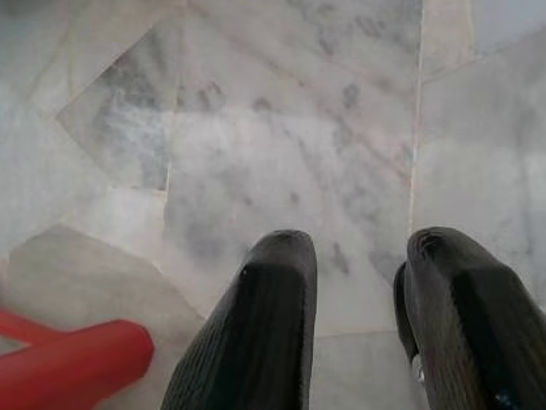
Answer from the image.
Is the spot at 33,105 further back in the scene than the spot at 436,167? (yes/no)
yes

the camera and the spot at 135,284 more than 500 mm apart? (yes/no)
yes

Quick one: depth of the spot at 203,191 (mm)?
about 682 mm

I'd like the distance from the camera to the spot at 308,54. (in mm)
about 675 mm

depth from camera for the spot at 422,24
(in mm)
about 651 mm

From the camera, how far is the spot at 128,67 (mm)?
about 713 mm

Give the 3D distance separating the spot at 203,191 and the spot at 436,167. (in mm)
about 293 mm

